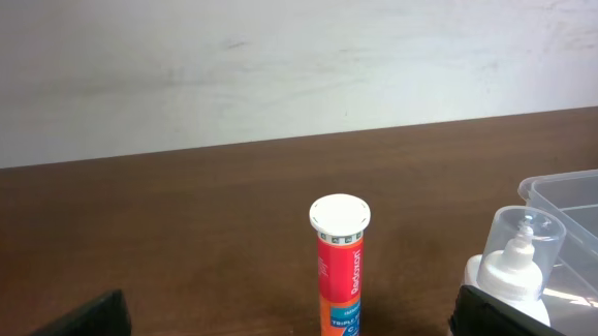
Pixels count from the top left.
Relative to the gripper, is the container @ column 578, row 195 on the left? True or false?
False

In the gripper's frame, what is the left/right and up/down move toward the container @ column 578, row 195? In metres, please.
Right 0.228 m, then down 0.051 m

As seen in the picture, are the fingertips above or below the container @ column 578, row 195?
Below

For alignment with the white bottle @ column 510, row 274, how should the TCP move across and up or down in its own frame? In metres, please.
Right 0.121 m, then down 0.054 m

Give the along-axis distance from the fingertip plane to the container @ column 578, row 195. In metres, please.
0.166 m

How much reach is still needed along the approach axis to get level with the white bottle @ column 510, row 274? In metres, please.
0.075 m

